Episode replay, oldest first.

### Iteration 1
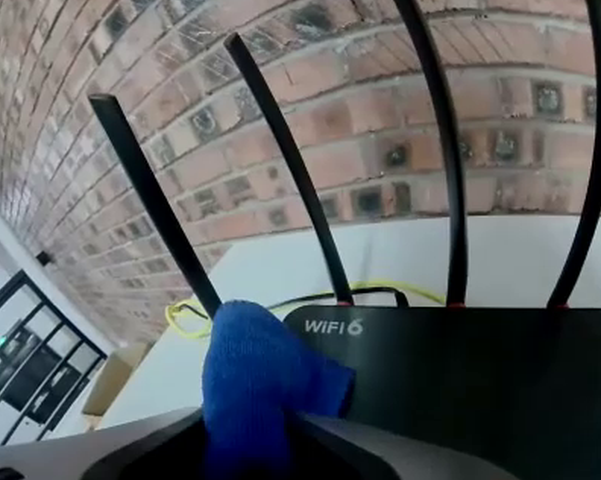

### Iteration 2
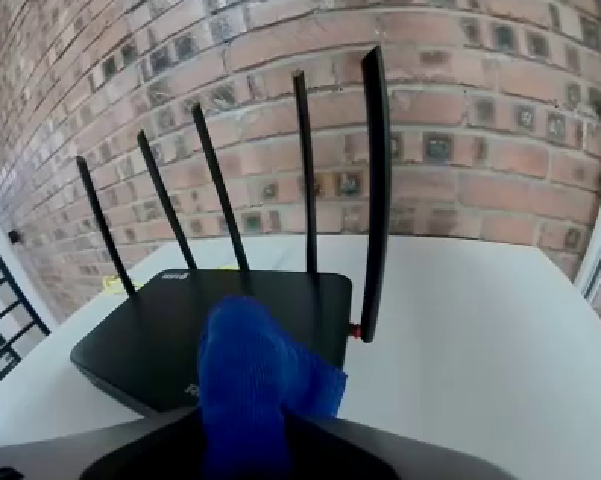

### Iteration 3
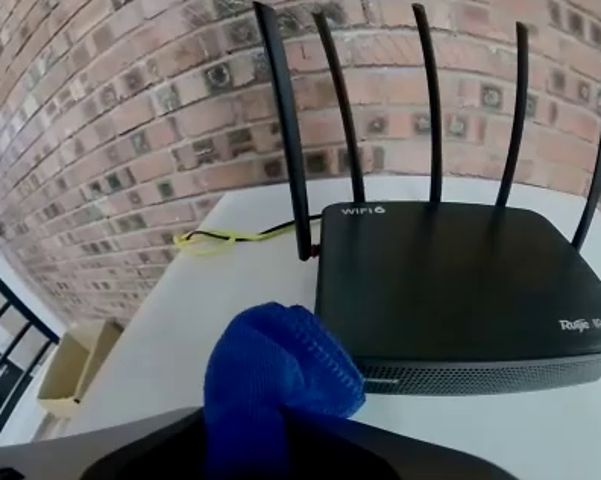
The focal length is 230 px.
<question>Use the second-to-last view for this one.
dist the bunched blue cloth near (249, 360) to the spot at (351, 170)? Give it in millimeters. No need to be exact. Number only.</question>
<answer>375</answer>
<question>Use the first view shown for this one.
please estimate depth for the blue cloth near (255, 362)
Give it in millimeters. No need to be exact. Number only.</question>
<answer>87</answer>
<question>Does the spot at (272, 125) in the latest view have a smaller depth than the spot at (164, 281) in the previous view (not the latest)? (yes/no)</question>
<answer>No</answer>
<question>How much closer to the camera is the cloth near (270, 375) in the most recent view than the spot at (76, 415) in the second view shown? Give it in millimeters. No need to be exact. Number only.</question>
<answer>30</answer>
